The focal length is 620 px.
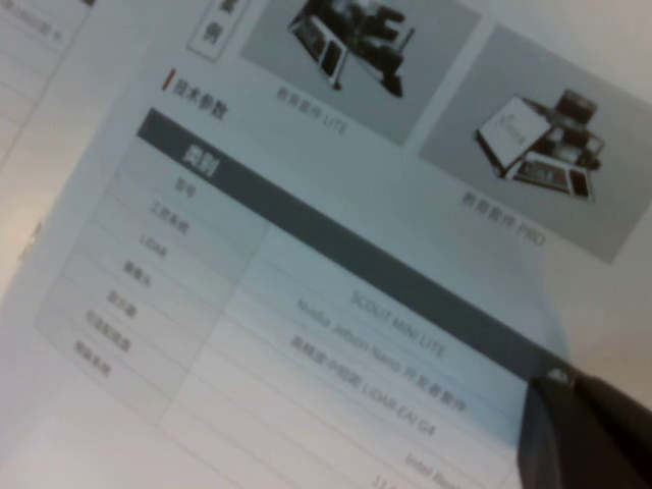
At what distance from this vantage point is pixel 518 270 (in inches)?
4.87

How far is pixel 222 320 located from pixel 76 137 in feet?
0.193

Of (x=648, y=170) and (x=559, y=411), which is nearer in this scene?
(x=559, y=411)

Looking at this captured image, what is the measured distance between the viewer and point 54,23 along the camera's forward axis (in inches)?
6.12

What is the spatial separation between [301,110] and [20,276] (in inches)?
3.16

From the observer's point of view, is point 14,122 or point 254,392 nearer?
point 254,392

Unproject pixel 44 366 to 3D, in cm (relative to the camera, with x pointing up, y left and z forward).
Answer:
(-2.6, 6.6, 14.8)

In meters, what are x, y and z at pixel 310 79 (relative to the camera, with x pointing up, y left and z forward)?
(0.039, 0.003, 0.136)

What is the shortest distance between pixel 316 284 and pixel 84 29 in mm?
87

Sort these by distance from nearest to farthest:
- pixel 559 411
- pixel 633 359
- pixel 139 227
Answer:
pixel 559 411
pixel 633 359
pixel 139 227

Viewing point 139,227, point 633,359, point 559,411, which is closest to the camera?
point 559,411

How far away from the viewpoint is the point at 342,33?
0.134 meters

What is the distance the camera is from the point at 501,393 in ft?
0.399

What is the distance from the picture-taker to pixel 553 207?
12.3cm

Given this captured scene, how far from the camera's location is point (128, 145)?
14.6cm

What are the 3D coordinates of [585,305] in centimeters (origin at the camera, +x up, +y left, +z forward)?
(-0.9, -5.1, 12.1)

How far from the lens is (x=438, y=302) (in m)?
0.125

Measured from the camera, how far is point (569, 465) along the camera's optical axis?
0.084 meters

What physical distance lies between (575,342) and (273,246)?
64 millimetres

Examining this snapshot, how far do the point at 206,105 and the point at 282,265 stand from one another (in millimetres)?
41

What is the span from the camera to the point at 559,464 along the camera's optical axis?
0.285ft

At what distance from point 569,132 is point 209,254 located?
0.079 metres
